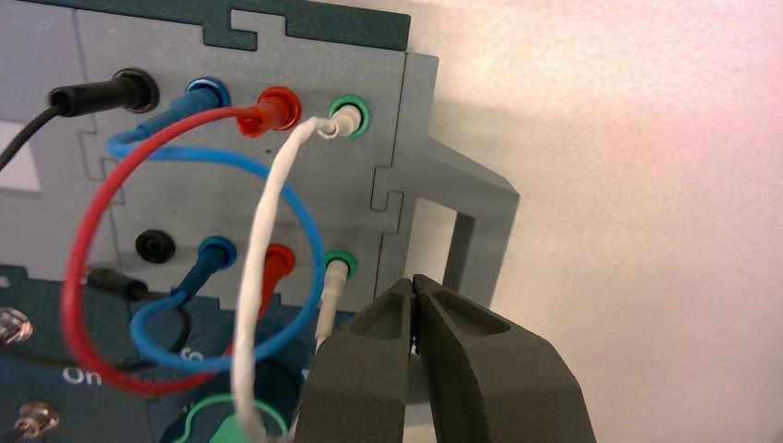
Question: How much is the width of the empty black socket?
A. 6.5 cm B. 3.1 cm C. 1.5 cm D. 13.6 cm
Answer: C.

Question: Looking at this photo, what's the depth of the empty black socket?
A. 15.7 cm B. 11.0 cm
Answer: A.

